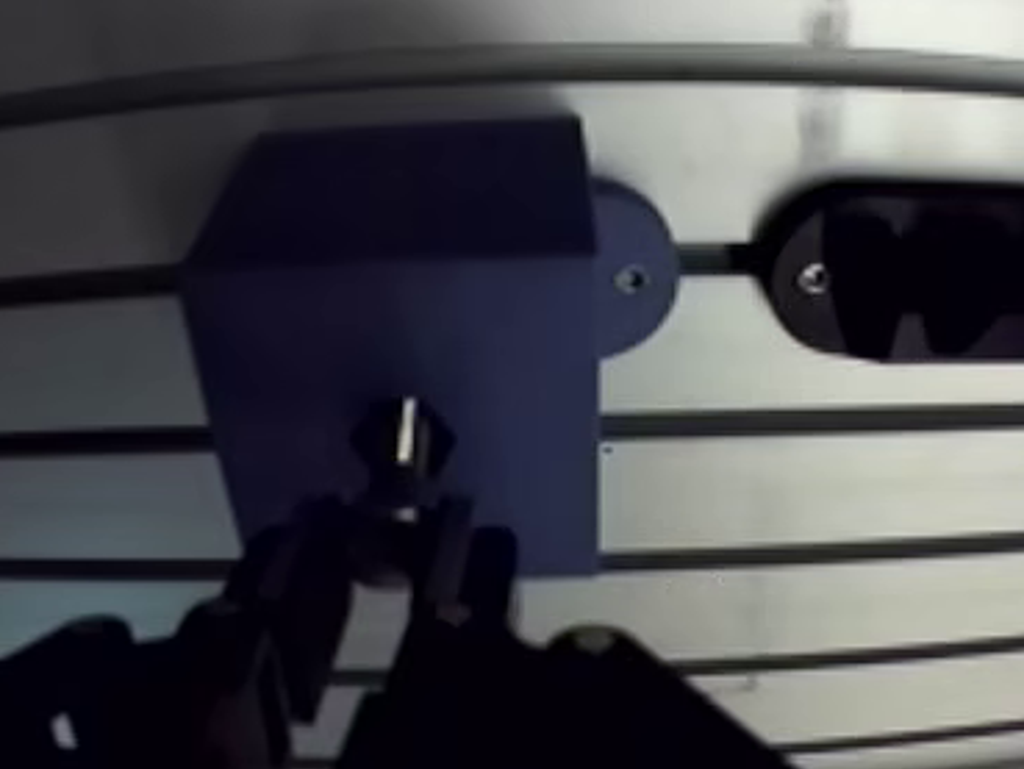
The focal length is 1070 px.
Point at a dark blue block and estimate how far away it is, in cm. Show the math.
Location: (387, 270)
Endpoints: (194, 357), (594, 345)
Span in the image = sqrt((594 - 194)^2 + (357 - 345)^2) = 400 px
Actual span ≈ 7.2 cm
Depth = focal length * actual span / span in the image = 1070 * 7.2 / 400 = 19.3 cm
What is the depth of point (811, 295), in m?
0.252
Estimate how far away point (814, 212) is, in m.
0.241
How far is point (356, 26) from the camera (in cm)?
21.7
